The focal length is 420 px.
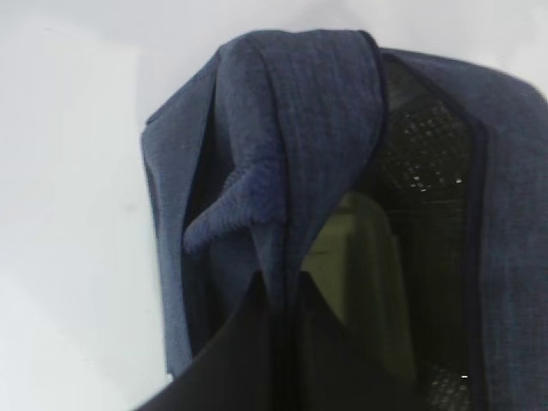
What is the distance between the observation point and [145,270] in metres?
0.287

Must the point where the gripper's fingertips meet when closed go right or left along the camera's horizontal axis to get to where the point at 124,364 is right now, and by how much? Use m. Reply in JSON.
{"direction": "left", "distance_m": 0.101}

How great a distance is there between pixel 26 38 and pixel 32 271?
0.508 ft

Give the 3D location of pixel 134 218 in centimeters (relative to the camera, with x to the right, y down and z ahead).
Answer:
(-9.5, 1.9, 28.9)

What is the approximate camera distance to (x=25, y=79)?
11.12 inches

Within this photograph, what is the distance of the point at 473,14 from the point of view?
0.369 metres

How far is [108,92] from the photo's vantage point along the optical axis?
0.294 metres

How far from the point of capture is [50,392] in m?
0.268

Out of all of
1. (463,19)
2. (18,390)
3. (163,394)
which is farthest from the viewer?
(463,19)

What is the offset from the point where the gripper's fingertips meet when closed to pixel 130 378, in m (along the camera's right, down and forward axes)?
(-0.097, 0.087, 0.159)

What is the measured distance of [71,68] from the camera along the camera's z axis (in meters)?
0.290

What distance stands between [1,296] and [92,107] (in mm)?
134

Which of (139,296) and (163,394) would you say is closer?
(163,394)

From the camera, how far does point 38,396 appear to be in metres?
0.266

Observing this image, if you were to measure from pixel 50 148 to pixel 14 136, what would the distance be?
0.076 ft

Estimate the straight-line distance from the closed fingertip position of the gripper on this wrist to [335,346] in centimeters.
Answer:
4.1

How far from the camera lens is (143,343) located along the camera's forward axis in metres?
0.282

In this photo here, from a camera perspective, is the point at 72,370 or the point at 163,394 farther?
the point at 72,370

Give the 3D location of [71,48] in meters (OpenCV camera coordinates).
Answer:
(-0.139, -0.098, 0.291)

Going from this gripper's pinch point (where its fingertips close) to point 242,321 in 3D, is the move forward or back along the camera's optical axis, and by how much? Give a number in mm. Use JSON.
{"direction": "back", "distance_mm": 31}

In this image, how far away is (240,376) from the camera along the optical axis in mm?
70

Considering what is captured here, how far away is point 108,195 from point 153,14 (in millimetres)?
134

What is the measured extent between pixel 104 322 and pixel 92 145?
0.118 m

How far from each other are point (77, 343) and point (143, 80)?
182 mm

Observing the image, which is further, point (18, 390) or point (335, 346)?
point (18, 390)

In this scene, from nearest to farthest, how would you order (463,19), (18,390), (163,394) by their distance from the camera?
(163,394) < (18,390) < (463,19)

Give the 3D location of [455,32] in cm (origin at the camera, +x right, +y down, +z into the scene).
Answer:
(15.5, -13.5, 36.3)
